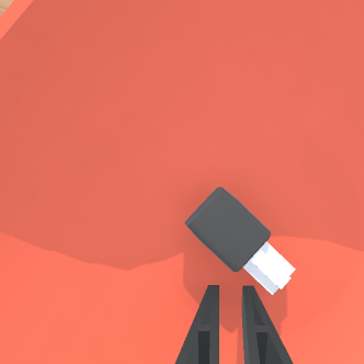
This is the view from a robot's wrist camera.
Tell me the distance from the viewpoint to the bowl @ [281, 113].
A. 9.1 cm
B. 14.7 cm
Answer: B
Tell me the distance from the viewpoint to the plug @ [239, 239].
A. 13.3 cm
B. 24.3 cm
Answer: A
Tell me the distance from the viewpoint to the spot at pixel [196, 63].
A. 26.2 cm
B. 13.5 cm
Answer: B
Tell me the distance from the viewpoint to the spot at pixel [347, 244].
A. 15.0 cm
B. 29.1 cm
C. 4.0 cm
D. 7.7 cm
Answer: A
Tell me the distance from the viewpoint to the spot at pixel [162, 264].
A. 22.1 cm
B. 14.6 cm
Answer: B
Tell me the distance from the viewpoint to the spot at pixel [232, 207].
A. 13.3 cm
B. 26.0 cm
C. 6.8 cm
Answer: A
